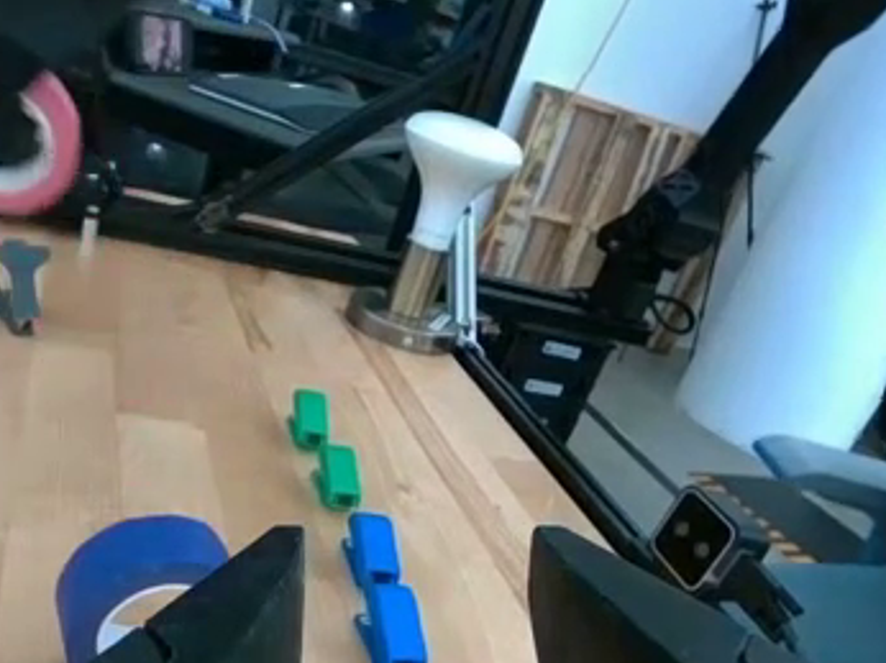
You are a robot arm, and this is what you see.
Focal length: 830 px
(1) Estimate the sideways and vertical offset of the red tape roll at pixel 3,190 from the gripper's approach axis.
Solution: 14.7 cm to the left, then 2.8 cm up
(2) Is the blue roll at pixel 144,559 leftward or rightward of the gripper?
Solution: Left
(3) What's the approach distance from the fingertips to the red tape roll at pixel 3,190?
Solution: Around 25.0 cm
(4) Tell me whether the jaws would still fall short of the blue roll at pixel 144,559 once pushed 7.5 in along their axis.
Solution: No
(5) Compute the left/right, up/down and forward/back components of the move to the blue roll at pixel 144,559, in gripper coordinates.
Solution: 6.8 cm to the left, then 6.9 cm down, then 12.1 cm forward
